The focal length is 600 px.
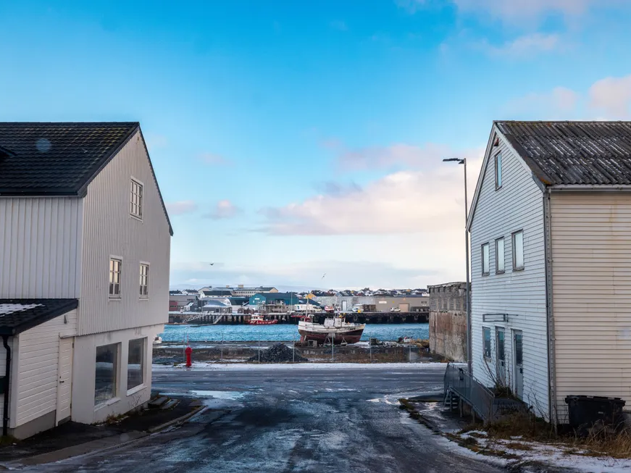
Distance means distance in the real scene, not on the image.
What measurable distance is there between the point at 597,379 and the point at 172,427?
13.0m

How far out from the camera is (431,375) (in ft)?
116

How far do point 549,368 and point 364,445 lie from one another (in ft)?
18.7

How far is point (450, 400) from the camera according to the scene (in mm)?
22056

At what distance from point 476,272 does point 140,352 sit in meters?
13.9

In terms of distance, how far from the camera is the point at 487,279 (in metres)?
23.6

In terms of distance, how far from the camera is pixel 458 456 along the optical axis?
13507mm

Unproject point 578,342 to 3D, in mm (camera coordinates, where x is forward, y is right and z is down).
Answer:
(16934, 7466, 3003)

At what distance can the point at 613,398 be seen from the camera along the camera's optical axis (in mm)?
16622

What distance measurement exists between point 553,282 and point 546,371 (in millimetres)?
2534

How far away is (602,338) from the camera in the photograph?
16968 mm

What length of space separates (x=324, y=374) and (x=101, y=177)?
21.8 metres

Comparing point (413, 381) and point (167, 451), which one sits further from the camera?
point (413, 381)

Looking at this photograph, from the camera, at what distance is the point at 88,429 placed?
16.9 meters

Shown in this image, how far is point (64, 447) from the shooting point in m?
14.4

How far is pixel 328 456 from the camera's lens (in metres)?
13.7

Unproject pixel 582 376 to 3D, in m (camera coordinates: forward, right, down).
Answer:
(16.78, 7.50, 3.93)

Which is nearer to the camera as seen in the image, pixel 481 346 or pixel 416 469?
pixel 416 469

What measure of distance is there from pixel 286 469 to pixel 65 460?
15.9 feet

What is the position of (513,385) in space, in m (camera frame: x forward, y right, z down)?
(20.20, 6.68, 5.04)

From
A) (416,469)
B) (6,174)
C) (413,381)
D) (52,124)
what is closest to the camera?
(416,469)

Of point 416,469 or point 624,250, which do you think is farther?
point 624,250

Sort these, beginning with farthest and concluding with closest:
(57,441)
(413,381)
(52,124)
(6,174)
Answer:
(413,381)
(52,124)
(6,174)
(57,441)
